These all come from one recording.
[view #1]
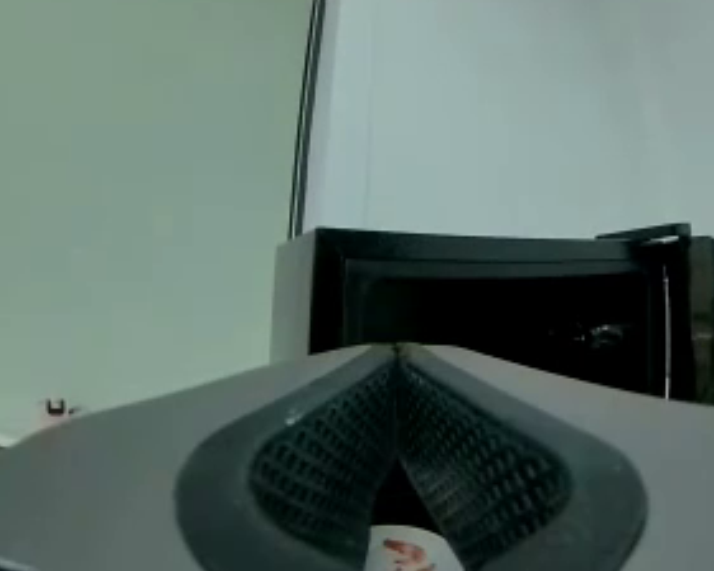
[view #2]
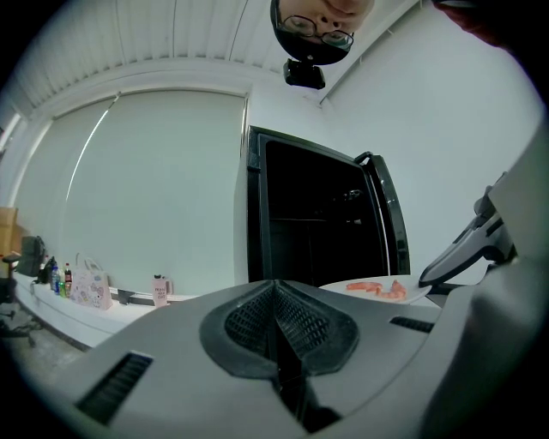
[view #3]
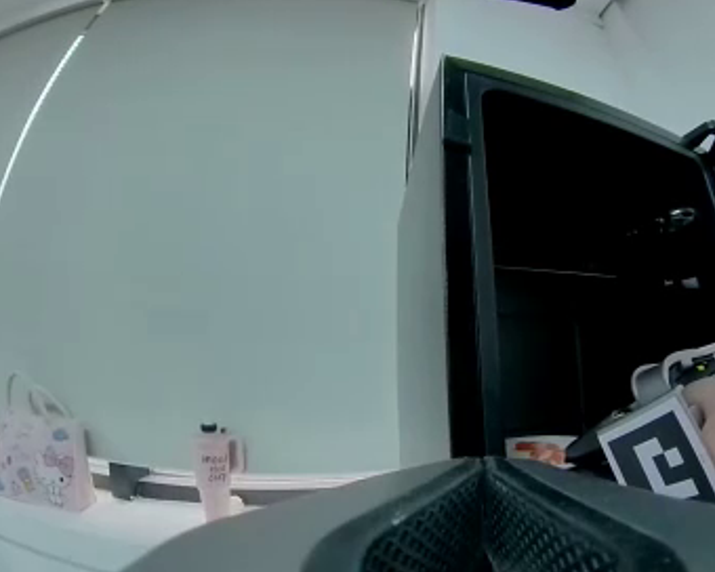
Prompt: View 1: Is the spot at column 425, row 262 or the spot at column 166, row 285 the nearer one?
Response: the spot at column 425, row 262

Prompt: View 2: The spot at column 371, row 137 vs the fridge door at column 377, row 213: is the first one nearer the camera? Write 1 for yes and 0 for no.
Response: 0

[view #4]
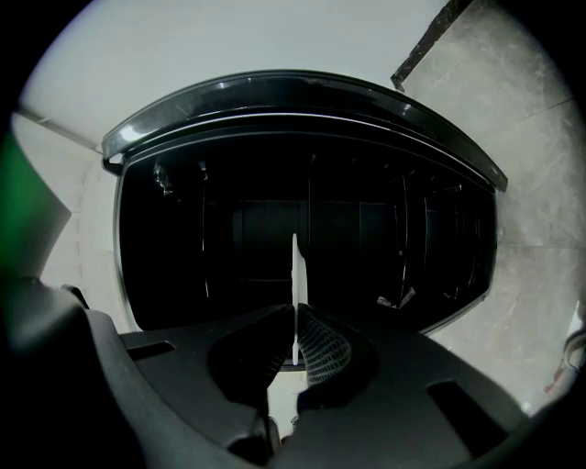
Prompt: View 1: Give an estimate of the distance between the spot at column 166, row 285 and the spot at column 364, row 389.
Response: 1022 mm

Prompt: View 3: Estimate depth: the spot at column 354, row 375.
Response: 1037 mm

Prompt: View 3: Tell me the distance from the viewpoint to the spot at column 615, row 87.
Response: 859 mm

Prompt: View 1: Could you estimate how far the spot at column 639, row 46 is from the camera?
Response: 956 mm

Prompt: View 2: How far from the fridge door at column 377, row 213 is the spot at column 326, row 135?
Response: 1196 mm

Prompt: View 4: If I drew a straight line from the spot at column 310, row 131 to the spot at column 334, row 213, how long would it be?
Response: 349 mm

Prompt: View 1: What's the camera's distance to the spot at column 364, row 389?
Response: 107 mm

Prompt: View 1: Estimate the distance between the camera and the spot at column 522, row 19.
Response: 955 mm

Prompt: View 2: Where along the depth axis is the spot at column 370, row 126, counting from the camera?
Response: 1023 mm

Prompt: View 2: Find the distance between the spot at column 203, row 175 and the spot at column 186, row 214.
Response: 385 mm

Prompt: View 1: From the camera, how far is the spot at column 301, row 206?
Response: 961 mm

